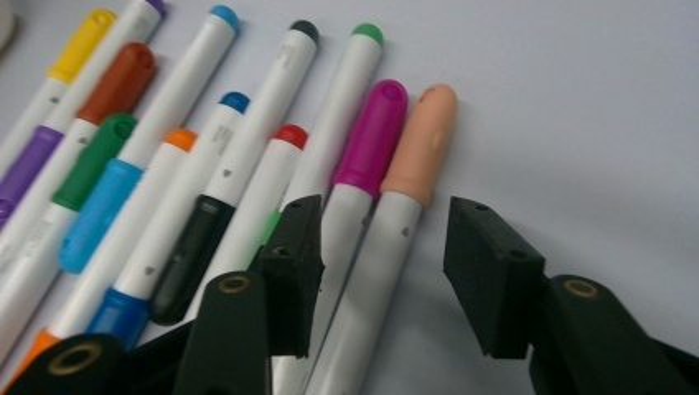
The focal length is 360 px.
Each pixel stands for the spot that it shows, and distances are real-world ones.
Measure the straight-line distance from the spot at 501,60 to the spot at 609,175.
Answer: 0.061 m.
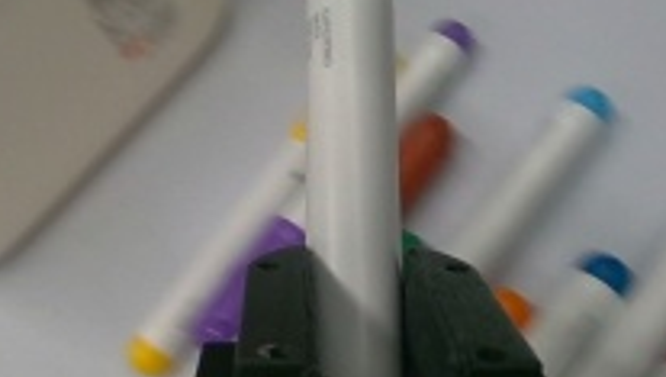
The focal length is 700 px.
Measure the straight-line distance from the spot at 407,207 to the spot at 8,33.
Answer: 0.131 m.
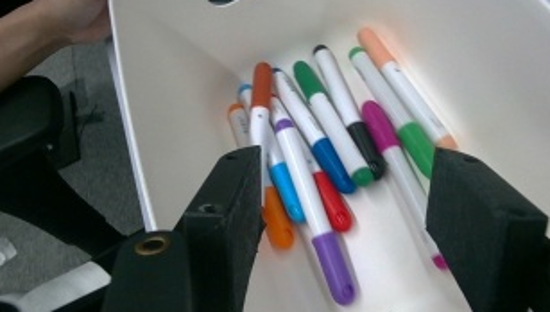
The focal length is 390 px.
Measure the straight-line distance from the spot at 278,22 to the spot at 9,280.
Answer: 1.240 m.
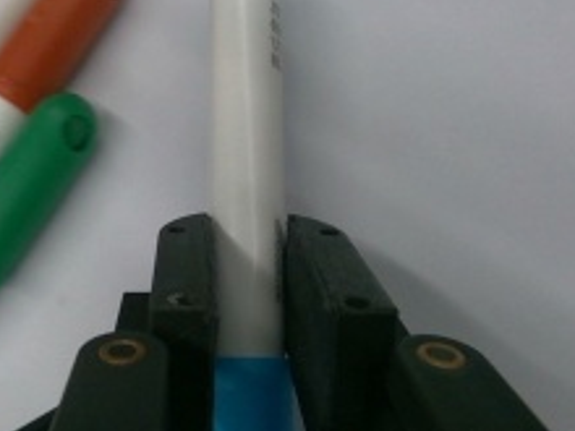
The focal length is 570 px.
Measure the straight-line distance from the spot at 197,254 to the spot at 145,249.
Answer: 0.046 m.
